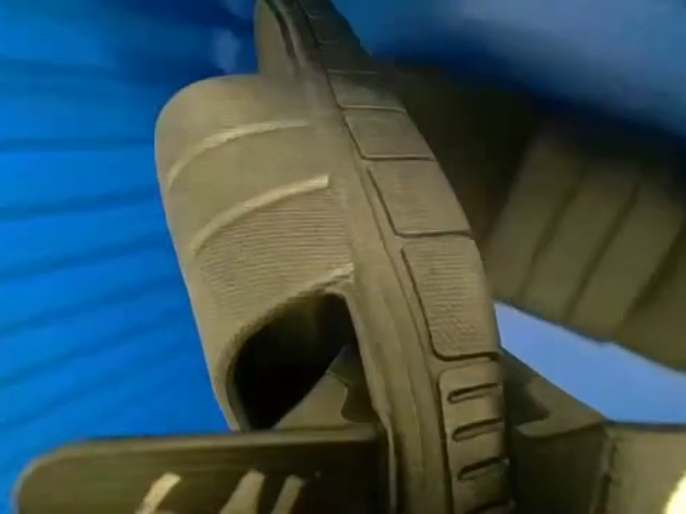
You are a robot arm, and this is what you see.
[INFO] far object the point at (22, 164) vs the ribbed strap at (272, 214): The point at (22, 164).
